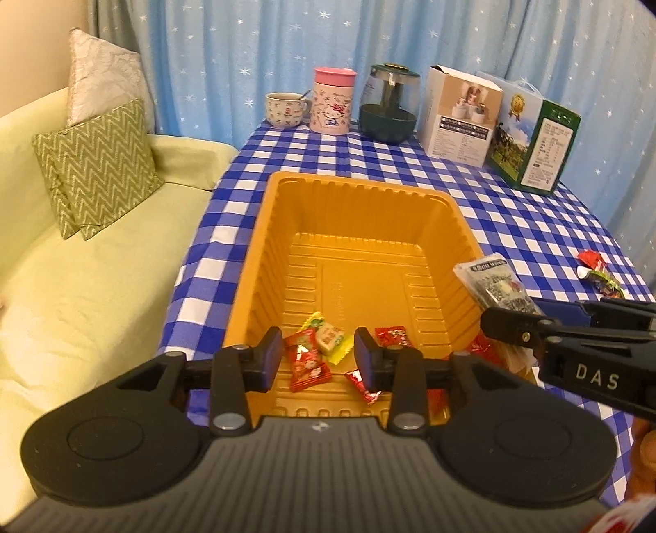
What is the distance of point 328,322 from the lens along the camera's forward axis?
270mm

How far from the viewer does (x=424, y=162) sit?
0.546 meters

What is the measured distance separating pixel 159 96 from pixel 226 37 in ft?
1.271

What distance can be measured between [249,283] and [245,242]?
0.130 m

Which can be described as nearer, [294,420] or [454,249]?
[294,420]

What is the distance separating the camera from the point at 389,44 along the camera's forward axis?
0.677 meters

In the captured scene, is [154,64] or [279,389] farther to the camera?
[154,64]

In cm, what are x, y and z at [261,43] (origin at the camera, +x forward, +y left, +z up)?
(76.5, 18.0, 66.7)

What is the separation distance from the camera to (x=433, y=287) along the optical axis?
311mm

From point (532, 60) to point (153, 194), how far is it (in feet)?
4.181

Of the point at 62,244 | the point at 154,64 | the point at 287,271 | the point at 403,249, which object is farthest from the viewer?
the point at 154,64

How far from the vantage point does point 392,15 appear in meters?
0.615

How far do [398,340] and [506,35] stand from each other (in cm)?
85.5

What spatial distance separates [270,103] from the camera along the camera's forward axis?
1.876 ft

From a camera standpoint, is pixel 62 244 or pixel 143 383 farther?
pixel 62 244

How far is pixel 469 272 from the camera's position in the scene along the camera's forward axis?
18.3 cm

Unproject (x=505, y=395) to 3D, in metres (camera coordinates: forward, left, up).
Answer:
(0.061, -0.047, -0.034)

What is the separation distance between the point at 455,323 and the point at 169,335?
260mm

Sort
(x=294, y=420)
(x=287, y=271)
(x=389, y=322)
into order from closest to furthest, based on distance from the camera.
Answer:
(x=294, y=420) → (x=389, y=322) → (x=287, y=271)

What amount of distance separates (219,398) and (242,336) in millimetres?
114

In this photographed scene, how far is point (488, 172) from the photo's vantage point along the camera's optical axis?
1.834 ft

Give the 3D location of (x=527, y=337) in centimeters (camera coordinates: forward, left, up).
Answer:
(12.9, -10.8, -4.1)

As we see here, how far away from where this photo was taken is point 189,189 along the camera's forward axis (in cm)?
99.7
